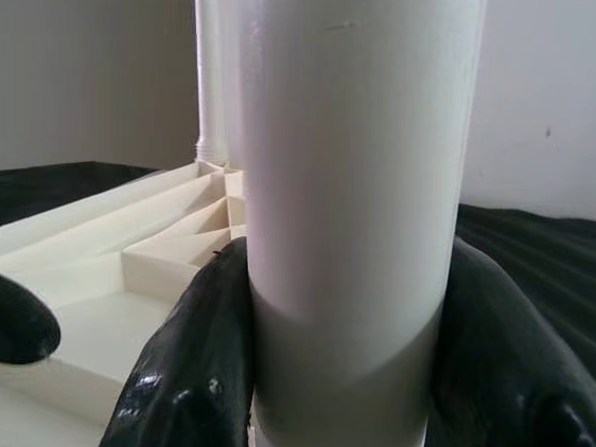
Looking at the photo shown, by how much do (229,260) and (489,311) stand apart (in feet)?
0.143

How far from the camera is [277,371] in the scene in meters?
0.072

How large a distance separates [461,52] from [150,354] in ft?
0.202

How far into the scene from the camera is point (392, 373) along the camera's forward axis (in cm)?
6.8

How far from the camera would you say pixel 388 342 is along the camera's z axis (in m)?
0.066

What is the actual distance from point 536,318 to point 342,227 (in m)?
0.032

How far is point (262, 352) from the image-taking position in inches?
2.91

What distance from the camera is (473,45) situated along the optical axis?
6.1 cm

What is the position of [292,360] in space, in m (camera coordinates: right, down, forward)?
(-0.001, 0.022, 0.069)

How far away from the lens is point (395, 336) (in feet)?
0.215

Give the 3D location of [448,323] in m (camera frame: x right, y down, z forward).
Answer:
(0.024, 0.016, 0.069)

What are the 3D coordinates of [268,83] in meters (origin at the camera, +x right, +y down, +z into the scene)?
(-0.004, -0.020, 0.061)

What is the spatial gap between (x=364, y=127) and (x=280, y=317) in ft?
0.106

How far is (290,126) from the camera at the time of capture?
0.060 m

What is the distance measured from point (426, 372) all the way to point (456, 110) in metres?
0.043

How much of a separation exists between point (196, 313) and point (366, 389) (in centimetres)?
2.9

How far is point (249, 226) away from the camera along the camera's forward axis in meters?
0.071

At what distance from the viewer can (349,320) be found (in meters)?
0.064
